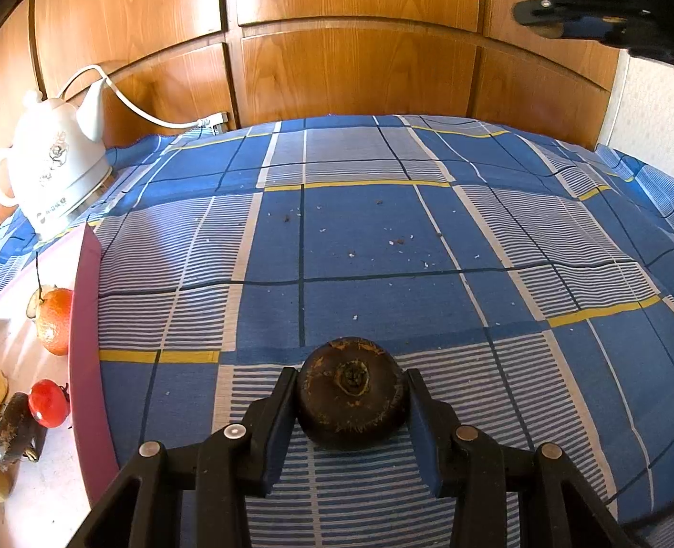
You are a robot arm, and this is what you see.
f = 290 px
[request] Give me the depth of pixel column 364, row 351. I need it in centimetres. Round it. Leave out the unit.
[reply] 11
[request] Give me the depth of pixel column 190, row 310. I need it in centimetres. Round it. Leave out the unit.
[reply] 15
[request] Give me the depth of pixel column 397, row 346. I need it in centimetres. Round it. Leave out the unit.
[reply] 13
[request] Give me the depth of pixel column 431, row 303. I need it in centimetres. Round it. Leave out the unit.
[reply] 15
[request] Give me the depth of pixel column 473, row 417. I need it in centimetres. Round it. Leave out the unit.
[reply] 10
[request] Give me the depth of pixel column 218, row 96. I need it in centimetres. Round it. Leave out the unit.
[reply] 36
